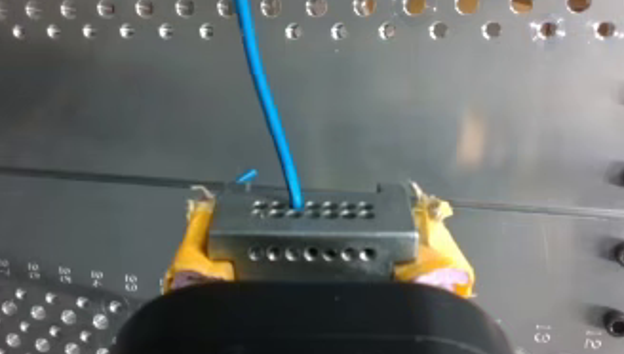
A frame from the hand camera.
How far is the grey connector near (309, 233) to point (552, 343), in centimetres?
17.5 cm
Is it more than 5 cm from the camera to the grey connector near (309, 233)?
yes
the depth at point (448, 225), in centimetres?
24.4 cm
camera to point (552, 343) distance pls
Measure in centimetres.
24.3 cm
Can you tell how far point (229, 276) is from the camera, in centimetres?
11.7 cm
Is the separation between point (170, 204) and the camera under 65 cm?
yes
